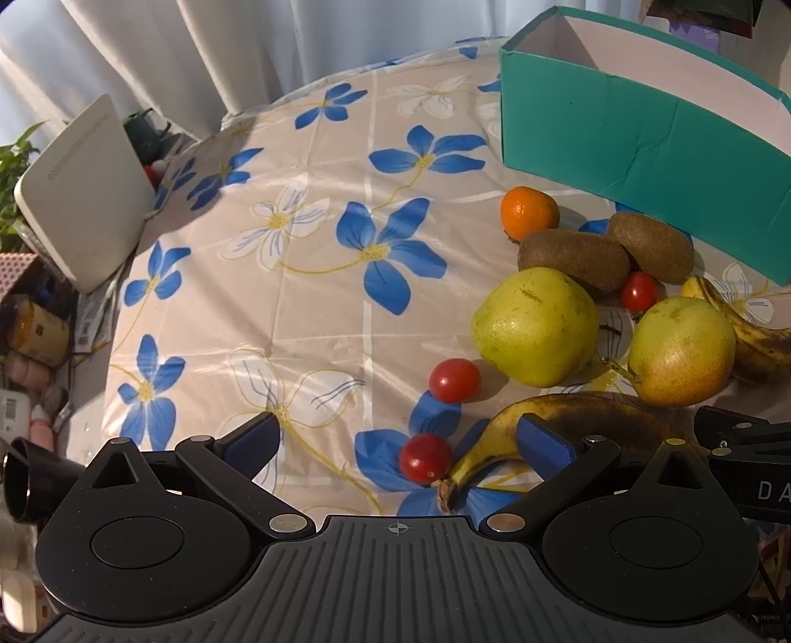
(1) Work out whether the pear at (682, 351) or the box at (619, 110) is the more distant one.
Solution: The box.
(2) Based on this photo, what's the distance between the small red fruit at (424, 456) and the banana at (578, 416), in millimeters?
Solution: Roughly 77 mm.
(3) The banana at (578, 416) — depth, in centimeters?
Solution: Roughly 15.8 cm.
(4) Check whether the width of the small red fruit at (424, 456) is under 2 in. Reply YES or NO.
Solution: YES.
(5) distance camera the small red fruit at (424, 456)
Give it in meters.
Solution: Roughly 0.173 m.
